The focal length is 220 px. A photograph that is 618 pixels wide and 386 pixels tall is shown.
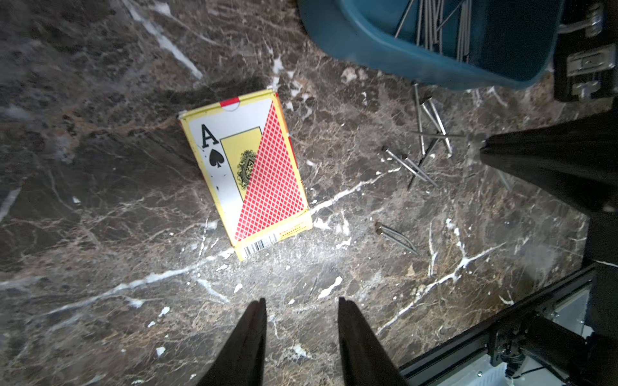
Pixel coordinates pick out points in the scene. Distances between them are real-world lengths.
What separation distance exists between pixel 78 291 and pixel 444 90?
1.197ft

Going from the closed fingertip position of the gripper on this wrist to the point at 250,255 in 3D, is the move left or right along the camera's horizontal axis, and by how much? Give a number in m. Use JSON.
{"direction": "left", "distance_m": 0.045}

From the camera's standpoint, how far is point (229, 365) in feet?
0.201

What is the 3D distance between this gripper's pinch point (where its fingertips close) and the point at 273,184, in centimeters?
8.9

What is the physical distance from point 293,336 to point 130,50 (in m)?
0.251

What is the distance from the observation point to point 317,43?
172 mm

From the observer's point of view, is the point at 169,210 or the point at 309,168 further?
the point at 309,168

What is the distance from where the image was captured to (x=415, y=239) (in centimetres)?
26.1

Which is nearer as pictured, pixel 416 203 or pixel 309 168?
pixel 309 168

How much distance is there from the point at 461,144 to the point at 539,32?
0.367 feet

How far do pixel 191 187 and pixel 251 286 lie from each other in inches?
3.68

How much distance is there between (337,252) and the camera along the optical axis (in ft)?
0.720

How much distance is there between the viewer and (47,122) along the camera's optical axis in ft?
0.411

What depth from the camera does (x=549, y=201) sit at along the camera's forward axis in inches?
15.00

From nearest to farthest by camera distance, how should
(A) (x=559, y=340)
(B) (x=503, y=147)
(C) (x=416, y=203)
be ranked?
1. (B) (x=503, y=147)
2. (C) (x=416, y=203)
3. (A) (x=559, y=340)

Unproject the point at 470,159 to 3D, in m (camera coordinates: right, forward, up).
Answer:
(0.216, 0.280, 0.034)

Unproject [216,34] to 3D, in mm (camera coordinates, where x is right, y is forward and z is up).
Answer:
(-61, 151, 100)

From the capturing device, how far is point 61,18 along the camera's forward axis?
0.121m

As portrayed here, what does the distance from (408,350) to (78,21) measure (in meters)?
0.430

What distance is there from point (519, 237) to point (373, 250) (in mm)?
306

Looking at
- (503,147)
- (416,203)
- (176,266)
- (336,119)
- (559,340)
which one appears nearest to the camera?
(503,147)

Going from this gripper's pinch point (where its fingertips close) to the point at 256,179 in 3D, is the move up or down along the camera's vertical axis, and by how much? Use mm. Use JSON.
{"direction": "up", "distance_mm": 56}

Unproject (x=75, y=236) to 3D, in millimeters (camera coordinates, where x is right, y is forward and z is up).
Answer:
(-145, 138, -29)

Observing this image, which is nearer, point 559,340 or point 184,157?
point 184,157

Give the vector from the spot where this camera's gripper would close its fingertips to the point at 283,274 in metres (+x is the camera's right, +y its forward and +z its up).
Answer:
(-0.019, 0.104, -0.025)

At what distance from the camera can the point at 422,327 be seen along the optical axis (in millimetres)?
291

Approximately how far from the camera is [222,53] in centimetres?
15.5
